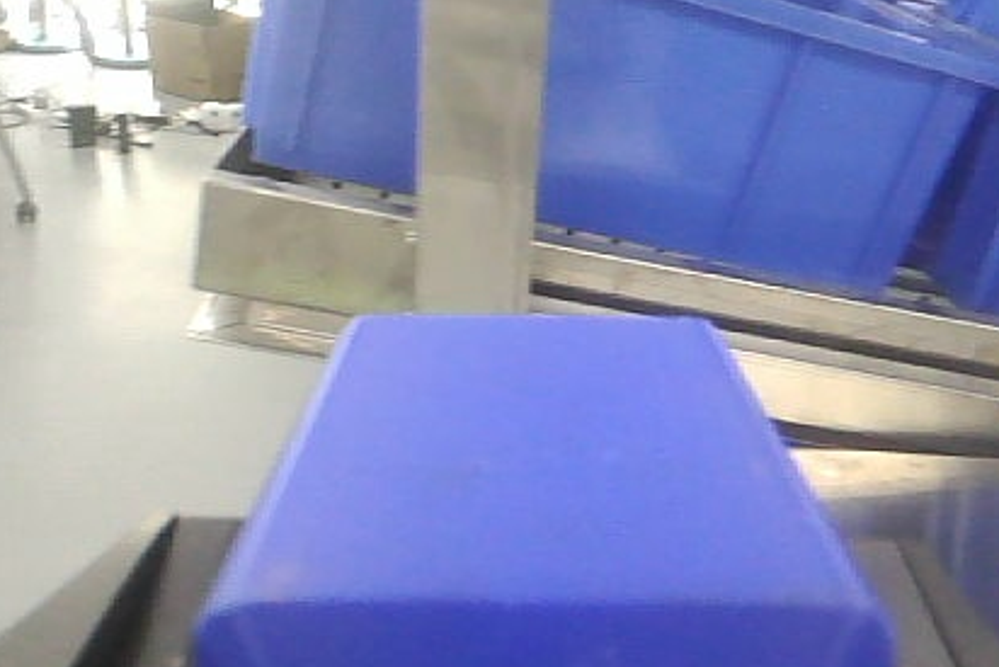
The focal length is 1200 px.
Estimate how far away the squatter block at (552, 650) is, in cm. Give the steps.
Real size ≈ 4.3 cm
Edges: (197, 650), (891, 650)
Apparent size = 891 - 197 = 694 px
Depth = focal length × real size / apparent size = 1200 × 4.3 / 694 = 7.4 cm
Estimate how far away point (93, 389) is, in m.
2.215
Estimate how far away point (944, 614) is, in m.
0.101
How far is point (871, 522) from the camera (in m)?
0.626
